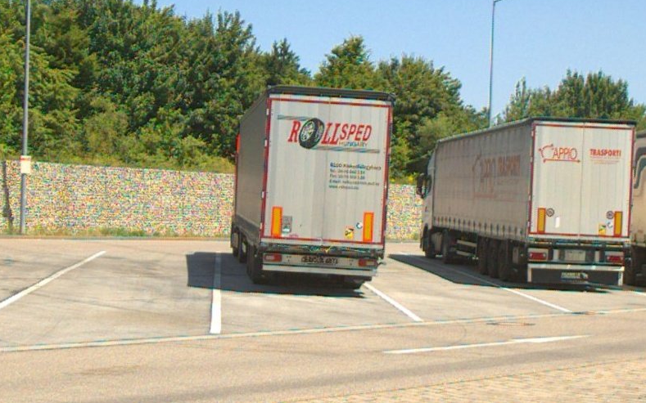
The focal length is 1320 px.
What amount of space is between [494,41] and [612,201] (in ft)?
126

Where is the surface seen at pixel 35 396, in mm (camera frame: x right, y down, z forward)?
(-2454, 1590, 11157)

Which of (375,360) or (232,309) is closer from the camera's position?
(375,360)

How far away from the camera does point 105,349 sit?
1608cm

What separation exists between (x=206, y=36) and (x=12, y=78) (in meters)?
12.1

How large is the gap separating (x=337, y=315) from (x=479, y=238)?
55.1 ft

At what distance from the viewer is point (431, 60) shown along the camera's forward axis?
7528 centimetres

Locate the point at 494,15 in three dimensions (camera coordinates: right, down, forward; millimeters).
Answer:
(8932, -9274, 69751)

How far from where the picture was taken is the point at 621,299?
3002 centimetres

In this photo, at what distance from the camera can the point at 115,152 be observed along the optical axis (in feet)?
182

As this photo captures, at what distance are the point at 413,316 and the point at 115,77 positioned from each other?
3506 centimetres

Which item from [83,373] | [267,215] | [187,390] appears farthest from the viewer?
[267,215]

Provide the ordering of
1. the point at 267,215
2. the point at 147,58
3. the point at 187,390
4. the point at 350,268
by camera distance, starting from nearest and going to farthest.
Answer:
1. the point at 187,390
2. the point at 350,268
3. the point at 267,215
4. the point at 147,58

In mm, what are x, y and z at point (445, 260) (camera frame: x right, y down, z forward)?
(4005, 1840, 43478)

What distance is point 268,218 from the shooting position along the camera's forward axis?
26.8m

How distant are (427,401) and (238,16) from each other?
5241 cm

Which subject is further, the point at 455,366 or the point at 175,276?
the point at 175,276

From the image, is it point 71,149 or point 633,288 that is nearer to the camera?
point 633,288

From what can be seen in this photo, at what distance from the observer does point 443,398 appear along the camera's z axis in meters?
10.8

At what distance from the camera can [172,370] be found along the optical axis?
13.7 meters

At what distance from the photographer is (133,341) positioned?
17329mm

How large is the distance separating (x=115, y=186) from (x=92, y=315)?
104ft

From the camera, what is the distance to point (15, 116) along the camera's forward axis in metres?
51.1
